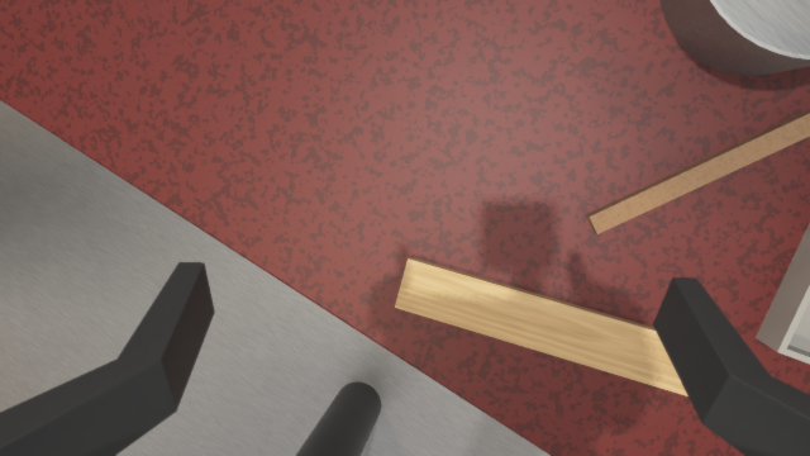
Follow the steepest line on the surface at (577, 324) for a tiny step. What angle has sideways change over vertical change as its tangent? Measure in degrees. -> 90 deg
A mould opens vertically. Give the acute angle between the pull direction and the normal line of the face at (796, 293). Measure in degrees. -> 90 deg
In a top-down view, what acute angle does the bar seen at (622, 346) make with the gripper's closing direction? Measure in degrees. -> 13 deg
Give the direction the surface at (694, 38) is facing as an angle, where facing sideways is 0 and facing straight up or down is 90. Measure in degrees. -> 4 deg
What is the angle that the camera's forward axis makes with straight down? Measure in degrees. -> 11 deg
